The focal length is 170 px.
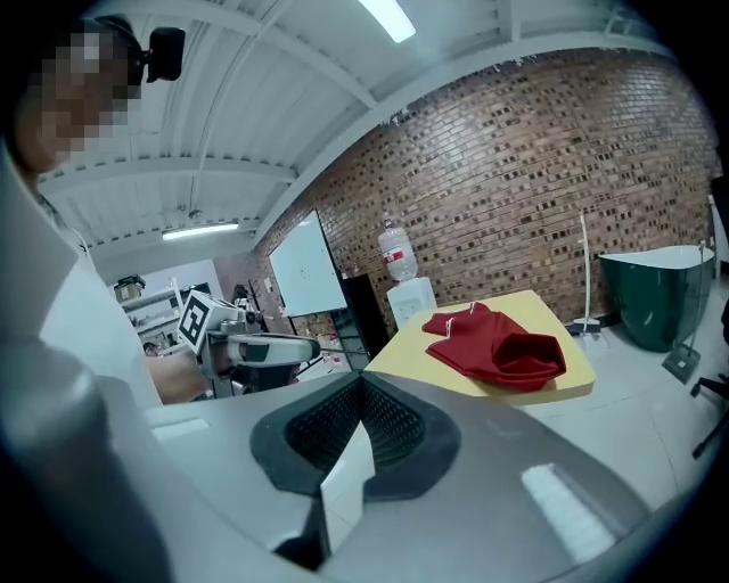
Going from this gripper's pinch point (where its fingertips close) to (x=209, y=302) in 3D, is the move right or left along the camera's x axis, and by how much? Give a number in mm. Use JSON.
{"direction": "left", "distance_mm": 181}

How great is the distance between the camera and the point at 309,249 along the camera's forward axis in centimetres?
151.9

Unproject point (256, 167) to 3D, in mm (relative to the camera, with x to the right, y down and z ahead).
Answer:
(-1365, -1564, 1759)

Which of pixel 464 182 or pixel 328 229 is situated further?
pixel 328 229

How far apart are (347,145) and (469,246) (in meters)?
1.701

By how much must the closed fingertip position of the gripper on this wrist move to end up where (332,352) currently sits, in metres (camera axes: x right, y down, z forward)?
(-0.348, 0.700, 1.836)

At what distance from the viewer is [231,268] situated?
492.2cm

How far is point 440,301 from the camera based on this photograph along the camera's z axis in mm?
1560

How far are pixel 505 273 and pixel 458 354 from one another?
3.958 feet

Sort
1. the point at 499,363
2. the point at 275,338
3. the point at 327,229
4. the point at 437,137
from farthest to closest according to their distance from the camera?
the point at 327,229
the point at 437,137
the point at 499,363
the point at 275,338

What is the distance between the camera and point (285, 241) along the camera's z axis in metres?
1.752

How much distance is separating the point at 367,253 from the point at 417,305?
0.874 m

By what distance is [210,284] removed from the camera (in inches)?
197.46

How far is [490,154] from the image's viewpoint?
97.0 centimetres

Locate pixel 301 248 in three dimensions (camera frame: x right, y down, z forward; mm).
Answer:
(-588, -383, 1592)

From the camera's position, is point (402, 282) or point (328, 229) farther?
point (328, 229)

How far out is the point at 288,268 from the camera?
1837 mm

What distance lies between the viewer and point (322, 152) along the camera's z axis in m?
1.839

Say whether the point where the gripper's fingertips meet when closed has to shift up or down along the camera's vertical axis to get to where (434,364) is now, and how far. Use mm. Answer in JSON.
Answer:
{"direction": "down", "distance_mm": 165}

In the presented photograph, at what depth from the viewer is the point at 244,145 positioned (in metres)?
1.403

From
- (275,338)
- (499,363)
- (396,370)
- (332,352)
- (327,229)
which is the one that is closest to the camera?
(275,338)

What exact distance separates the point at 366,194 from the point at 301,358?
1.862 m

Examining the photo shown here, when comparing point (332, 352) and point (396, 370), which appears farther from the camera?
point (332, 352)

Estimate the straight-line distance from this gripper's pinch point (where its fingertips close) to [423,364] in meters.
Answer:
0.442

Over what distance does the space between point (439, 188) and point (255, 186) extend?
260.1 cm

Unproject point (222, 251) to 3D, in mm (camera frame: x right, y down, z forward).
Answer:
(-2879, -773, 2951)

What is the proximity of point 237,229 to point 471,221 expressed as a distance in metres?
3.818
